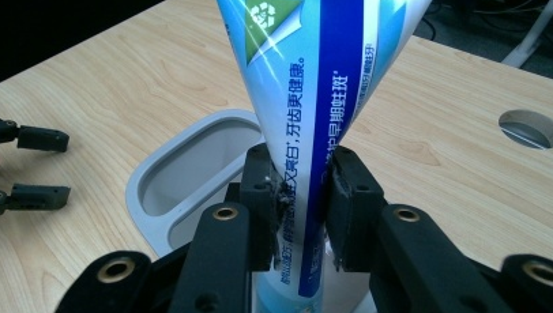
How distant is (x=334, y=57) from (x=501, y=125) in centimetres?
29.5

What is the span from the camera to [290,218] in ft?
0.296

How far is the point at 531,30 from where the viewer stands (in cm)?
122.2

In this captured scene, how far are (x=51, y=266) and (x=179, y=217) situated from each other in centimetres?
18.8

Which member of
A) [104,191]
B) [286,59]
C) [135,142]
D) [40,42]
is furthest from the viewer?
[40,42]

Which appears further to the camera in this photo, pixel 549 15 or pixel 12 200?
pixel 549 15

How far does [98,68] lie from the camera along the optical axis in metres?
0.392

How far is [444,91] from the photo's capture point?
309 millimetres

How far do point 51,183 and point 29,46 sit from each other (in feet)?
1.509

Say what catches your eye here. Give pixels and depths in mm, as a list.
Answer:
- pale grey holder [192,163]: 154 mm

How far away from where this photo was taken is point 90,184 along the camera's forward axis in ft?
0.915

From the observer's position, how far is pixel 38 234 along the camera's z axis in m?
0.250

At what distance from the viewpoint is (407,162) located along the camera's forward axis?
0.262 m

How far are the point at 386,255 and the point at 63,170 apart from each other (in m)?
0.327

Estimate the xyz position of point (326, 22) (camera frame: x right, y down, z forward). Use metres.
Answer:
(0.012, -0.032, 0.070)

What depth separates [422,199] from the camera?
0.240 metres

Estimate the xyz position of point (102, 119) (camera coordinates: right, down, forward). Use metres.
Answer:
(-0.196, -0.042, 0.332)

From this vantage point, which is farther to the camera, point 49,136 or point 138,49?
point 138,49
